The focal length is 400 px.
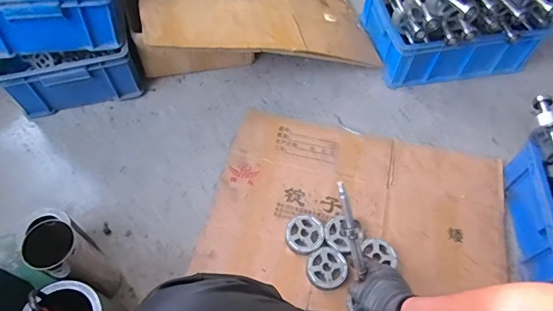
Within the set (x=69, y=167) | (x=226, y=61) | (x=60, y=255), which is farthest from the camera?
(x=226, y=61)

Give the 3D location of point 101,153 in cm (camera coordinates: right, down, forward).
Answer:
(-41.8, -0.4, 95.3)

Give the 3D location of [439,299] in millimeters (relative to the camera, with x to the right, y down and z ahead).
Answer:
(215, 190, 526)

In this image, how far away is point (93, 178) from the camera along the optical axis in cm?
91.8

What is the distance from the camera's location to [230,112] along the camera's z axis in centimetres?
102.0

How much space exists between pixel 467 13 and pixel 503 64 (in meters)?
0.404

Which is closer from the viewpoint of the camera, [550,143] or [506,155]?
[550,143]

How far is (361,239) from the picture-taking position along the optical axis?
806mm

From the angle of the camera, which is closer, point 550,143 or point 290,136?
point 550,143

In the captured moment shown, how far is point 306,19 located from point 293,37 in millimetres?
99

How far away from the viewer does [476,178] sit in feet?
2.952

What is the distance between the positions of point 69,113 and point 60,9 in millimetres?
292

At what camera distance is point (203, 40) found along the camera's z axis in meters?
0.869

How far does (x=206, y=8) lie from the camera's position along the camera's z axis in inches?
36.82

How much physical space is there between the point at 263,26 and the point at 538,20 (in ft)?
2.187

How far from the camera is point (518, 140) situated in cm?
95.7

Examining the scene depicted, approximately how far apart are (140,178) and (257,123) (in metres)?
0.299

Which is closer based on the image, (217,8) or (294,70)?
(217,8)

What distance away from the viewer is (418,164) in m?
0.921

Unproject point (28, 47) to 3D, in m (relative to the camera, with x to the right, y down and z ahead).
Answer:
(-0.547, -0.238, 0.880)

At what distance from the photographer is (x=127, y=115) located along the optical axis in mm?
1001

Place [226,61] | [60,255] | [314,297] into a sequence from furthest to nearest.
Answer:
[226,61]
[314,297]
[60,255]

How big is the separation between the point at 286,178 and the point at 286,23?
1.262 feet
